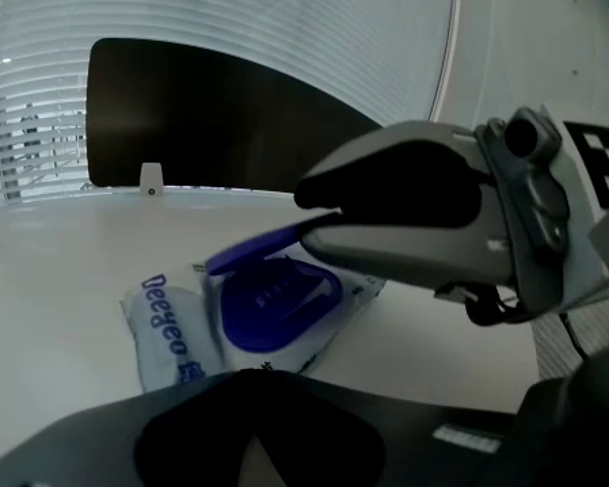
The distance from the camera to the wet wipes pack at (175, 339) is 0.083m.
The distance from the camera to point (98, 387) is 0.054m.
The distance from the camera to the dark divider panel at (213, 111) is 0.287m.
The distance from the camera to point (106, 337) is 0.078m.
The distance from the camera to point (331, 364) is 0.149m.
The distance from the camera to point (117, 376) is 0.065m.
